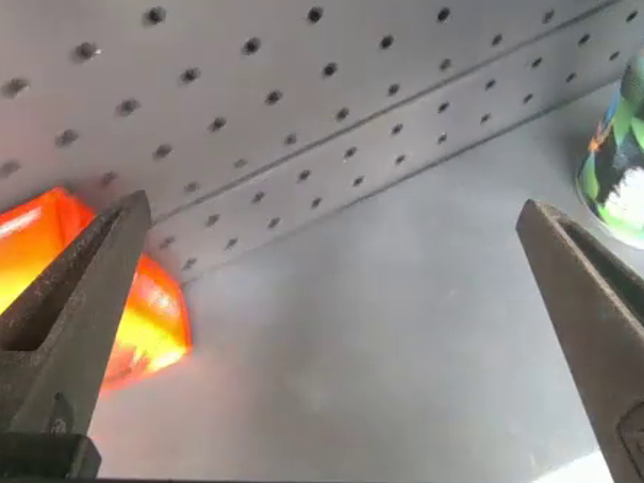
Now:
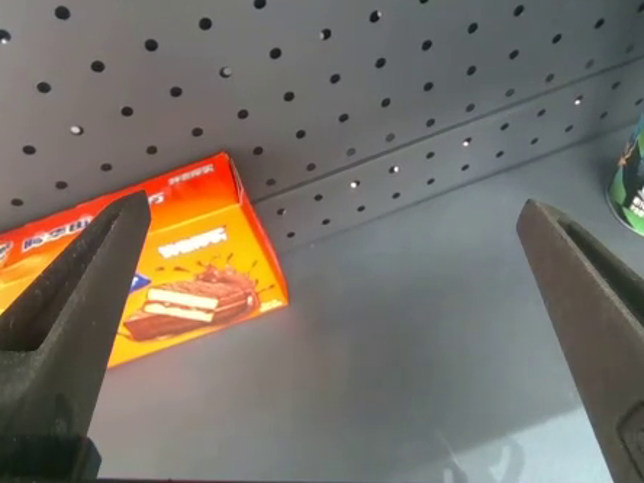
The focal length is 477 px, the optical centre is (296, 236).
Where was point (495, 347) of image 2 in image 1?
[441, 396]
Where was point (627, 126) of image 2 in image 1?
[602, 87]
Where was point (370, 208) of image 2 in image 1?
[288, 219]
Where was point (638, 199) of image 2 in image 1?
[615, 195]
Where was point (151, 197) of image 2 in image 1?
out of view
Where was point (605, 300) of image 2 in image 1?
on the gripper
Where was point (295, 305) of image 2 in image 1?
[203, 351]
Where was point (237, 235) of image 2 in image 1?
hidden
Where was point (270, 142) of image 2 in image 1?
[123, 166]
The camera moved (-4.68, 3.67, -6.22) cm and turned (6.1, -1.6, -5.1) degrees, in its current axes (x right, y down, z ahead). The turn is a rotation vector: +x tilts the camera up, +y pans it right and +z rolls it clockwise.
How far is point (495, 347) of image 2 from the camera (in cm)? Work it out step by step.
Match in image 1: (441, 396)
Lens distortion: small
Without the rotation = (441, 396) rotated by (-6.1, 1.6, 5.1) degrees = (445, 470)
Parallax in y = 470 - 347 = 123 px
Pixels from centre = 470 - 236 = 234 px
Depth = (focal length · move down - pixels from centre · move ahead) / parallax = (477 · 3.67 - 234 · (-6.22)) / 123 = (1750.59 - (-1455.48)) / 123 = 3206.07 / 123 = 26.1 cm
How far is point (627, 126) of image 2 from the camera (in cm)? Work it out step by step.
Match in image 1: (602, 87)
Lens distortion: small
Without the rotation = (602, 87) rotated by (-6.1, 1.6, 5.1) degrees = (623, 167)
Parallax in y = 167 - 126 = 41 px
Pixels from centre = 167 - 236 = -69 px
Depth = (focal length · move down - pixels from centre · move ahead) / parallax = (477 · 3.67 - (-69) · (-6.22)) / 41 = (1750.59 - 429.18) / 41 = 1321.41 / 41 = 32.2 cm
